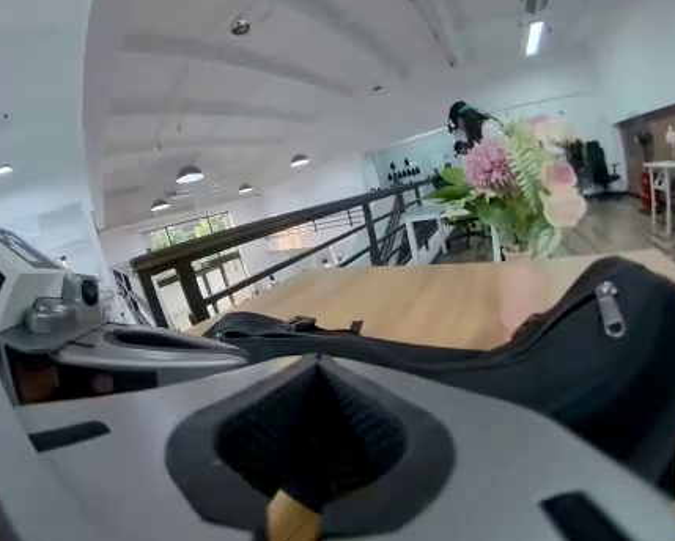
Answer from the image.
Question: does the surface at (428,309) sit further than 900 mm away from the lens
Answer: No.

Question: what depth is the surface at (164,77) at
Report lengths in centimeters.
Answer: Approximately 223.5 cm.

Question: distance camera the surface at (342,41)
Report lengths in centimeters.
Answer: Its depth is about 277.2 cm.

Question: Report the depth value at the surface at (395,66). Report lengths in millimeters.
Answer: Close to 3780 mm.

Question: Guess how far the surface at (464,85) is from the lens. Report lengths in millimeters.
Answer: It's roughly 3854 mm from the lens.

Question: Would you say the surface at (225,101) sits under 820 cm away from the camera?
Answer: Yes.

